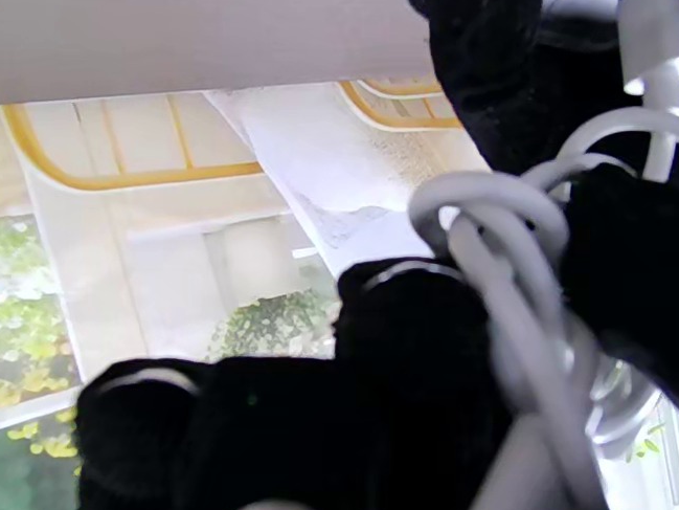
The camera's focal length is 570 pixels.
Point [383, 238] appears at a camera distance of 561 millimeters.
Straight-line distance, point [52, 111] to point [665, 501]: 896 millimeters.
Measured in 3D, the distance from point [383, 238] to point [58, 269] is 285 millimeters.
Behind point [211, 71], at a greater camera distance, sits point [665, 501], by 343 millimeters.
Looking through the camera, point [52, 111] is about 442 millimeters away.
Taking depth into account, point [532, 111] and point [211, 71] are 359 millimeters apart.
